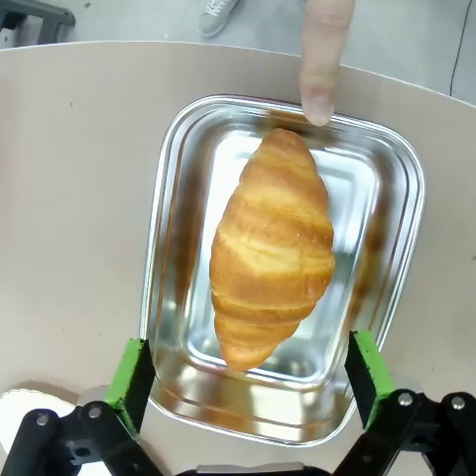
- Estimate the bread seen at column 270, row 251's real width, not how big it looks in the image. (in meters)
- around 0.064 meters
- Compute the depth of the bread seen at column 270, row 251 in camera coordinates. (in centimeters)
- around 17.8 centimeters
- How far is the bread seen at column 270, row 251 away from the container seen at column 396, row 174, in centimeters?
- around 7.8 centimeters
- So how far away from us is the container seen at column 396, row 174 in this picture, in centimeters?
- around 17.2 centimeters
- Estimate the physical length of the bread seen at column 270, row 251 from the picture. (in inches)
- around 4.9 inches
